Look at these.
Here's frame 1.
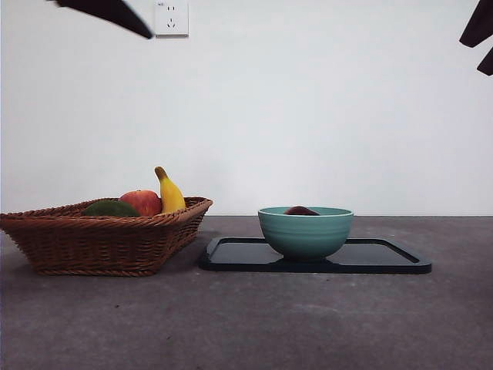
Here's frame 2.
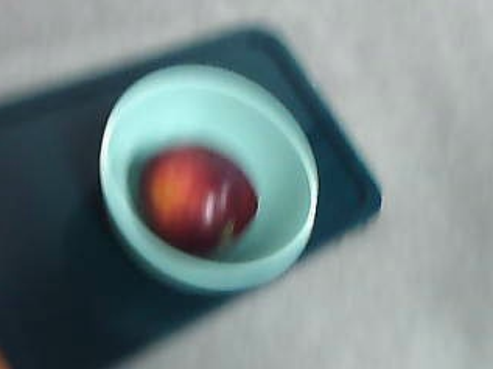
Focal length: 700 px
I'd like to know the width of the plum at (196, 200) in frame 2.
2.3 inches
